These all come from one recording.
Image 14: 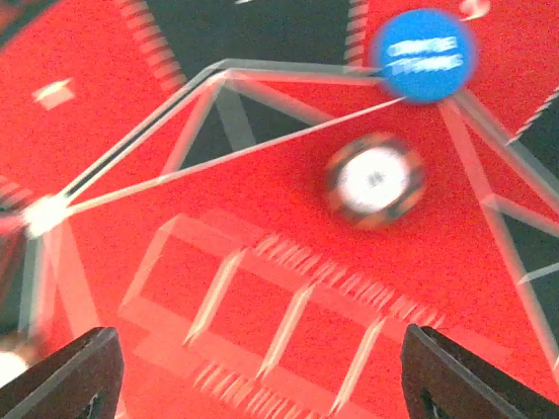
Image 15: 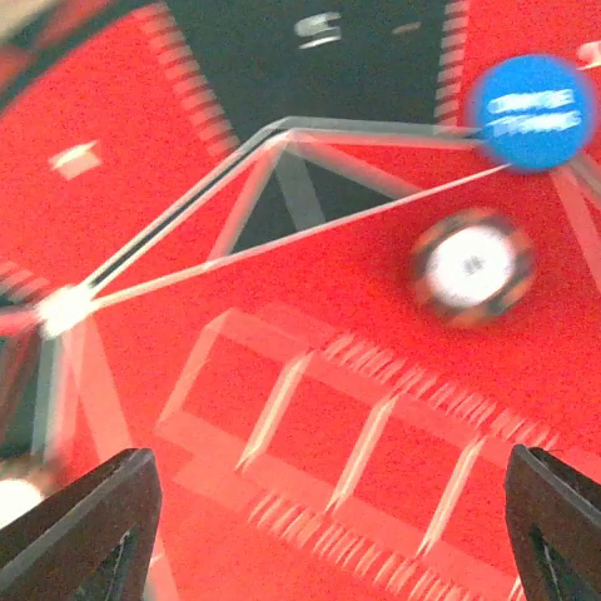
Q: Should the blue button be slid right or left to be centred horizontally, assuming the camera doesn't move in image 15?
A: left
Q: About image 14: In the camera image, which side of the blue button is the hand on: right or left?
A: left
